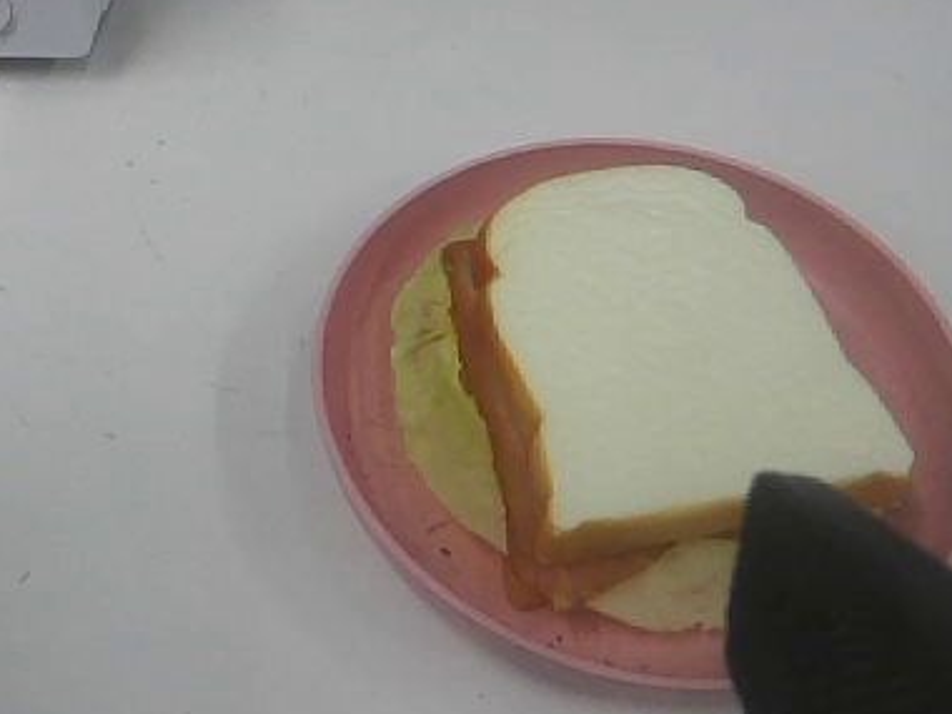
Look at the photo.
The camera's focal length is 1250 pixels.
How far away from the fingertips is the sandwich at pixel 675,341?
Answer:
About 0.283 m.
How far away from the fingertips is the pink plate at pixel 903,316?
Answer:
About 0.356 m.
